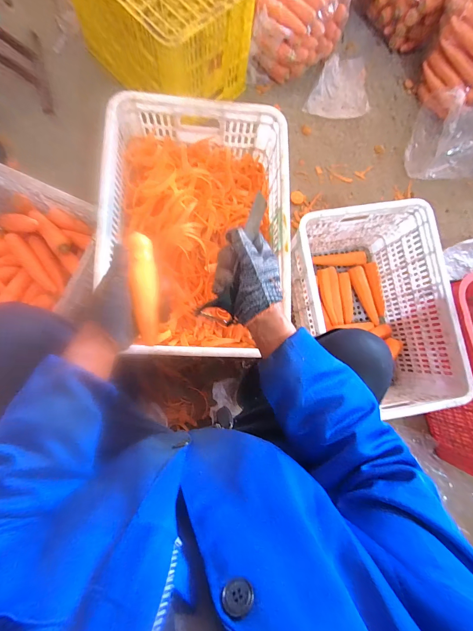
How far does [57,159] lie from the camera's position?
1.000 meters

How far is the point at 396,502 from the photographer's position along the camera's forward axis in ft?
0.915

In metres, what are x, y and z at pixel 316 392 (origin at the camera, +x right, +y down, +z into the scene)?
(0.103, 0.101, 0.362)

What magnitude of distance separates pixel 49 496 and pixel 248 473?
0.202 meters

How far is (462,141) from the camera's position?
113.9cm

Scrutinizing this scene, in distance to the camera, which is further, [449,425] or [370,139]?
[370,139]

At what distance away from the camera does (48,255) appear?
698 millimetres

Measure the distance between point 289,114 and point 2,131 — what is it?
1.013m

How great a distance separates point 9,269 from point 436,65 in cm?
167.8

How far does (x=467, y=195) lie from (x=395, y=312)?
2.095 feet

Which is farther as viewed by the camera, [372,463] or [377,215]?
[377,215]

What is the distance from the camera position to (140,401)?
0.835 metres

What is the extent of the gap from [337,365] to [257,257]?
0.183 meters

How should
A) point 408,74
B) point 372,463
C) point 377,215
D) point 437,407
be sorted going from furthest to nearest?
point 408,74 → point 377,215 → point 437,407 → point 372,463

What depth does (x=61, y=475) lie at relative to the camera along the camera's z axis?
0.288m

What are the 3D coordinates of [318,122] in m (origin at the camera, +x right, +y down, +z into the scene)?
(0.319, -0.748, 1.136)

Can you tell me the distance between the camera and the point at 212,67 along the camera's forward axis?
0.923 meters

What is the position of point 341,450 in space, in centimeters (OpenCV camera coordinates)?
(12.7, 16.5, 34.0)

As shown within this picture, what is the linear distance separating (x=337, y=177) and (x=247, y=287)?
952 mm

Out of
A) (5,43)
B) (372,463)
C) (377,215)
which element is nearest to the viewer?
(372,463)

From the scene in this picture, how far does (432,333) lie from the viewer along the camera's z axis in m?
0.804

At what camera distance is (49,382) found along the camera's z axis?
0.328 m

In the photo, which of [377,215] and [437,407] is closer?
[437,407]
